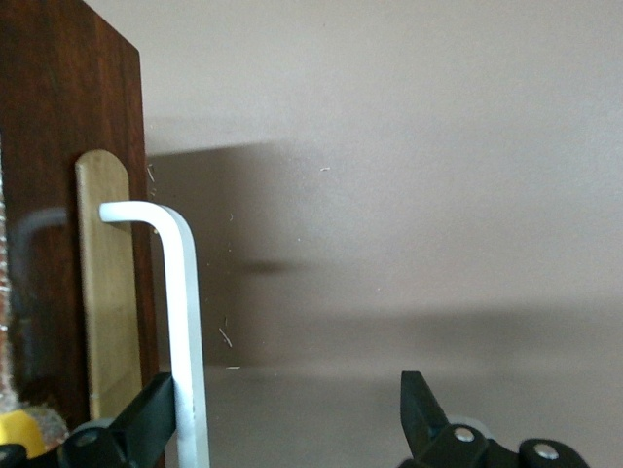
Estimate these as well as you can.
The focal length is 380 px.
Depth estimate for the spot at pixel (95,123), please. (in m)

About 0.159 meters

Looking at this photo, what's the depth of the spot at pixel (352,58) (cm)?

About 27.6 centimeters

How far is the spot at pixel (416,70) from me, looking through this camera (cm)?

About 27.0 centimeters

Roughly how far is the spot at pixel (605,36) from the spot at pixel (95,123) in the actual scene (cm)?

About 31.5 centimeters

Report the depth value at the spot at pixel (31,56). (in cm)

About 13.1 centimeters

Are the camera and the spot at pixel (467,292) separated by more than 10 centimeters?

Yes

